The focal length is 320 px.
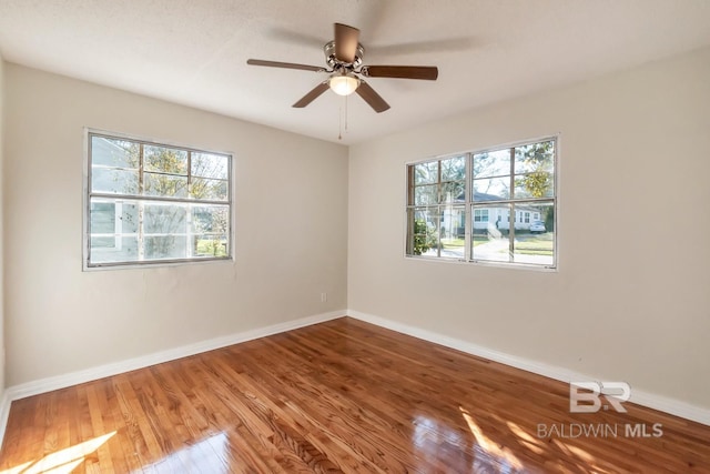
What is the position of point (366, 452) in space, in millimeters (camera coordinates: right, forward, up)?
(71, 1921, -1305)

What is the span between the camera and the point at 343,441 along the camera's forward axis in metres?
2.02

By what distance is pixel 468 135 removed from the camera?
3.49 meters

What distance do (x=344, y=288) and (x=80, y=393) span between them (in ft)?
10.4

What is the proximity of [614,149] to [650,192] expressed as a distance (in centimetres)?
44

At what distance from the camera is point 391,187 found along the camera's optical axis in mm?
4309

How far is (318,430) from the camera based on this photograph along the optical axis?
213cm

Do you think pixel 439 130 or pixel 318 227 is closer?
pixel 439 130

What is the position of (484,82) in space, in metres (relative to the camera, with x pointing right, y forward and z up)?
(1.13, 2.77, 1.35)

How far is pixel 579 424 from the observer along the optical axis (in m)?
2.21

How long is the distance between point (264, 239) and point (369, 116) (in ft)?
6.41

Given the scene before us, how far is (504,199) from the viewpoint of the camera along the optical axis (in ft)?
10.8

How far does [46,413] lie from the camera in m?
2.31

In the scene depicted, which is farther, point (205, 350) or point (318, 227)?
point (318, 227)

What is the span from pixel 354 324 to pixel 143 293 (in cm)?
258

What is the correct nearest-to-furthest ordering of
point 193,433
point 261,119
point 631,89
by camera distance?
point 193,433 < point 631,89 < point 261,119

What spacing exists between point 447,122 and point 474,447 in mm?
3151

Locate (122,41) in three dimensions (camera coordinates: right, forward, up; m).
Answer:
(-1.60, 2.19, 1.35)

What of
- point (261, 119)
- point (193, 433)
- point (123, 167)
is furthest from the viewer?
point (261, 119)

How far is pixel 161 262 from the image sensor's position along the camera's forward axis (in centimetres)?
325

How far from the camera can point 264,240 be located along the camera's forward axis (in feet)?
13.1

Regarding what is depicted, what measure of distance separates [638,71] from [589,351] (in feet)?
7.54

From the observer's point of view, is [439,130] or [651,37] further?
[439,130]
